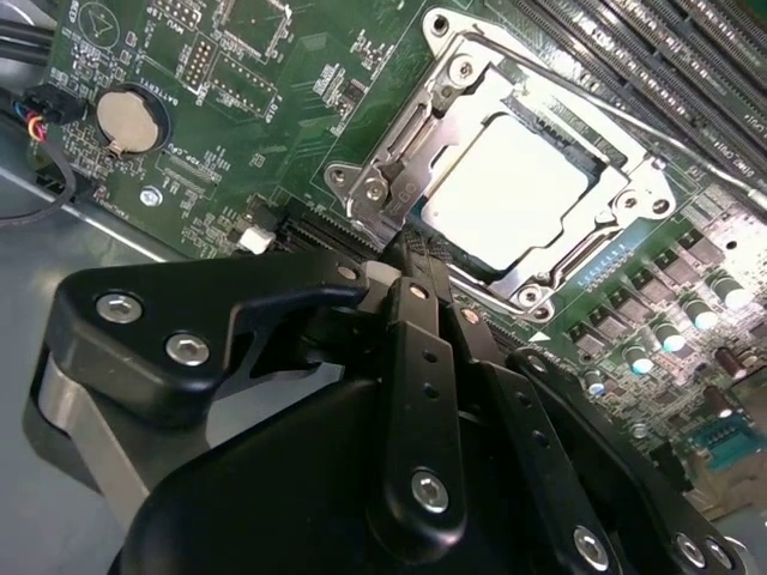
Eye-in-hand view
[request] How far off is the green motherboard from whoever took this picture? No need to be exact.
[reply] 6 inches
